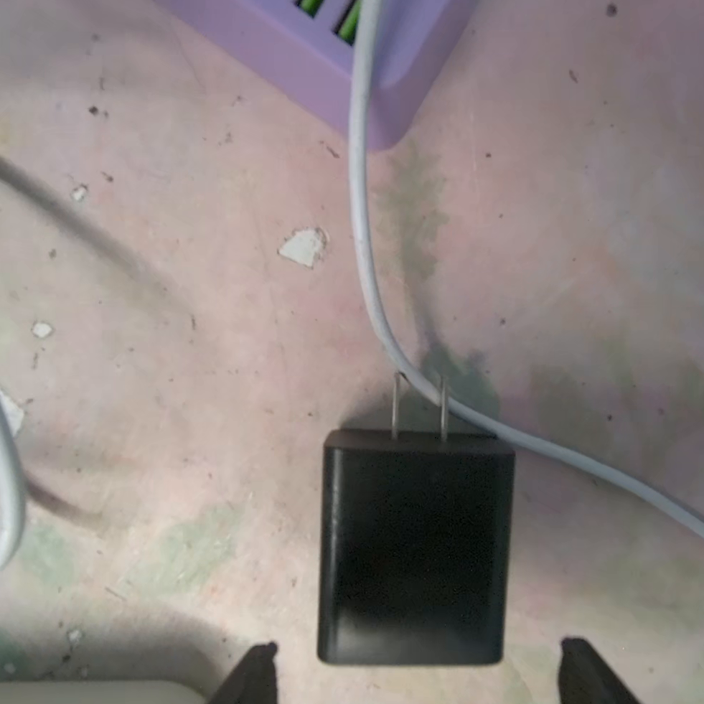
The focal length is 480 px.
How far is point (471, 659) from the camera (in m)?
0.120
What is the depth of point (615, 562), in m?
0.149
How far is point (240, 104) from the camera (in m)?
0.132
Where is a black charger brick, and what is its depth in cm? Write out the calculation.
Location: (417, 494)
Opposite edges: (321, 546), (508, 552)
Size in the image = √((508 − 321)² + (552 − 546)²) = 187 px
Actual size ≈ 4.5 cm
Depth = focal length × actual size ÷ size in the image = 480 × 4.5 ÷ 187 = 11.6 cm
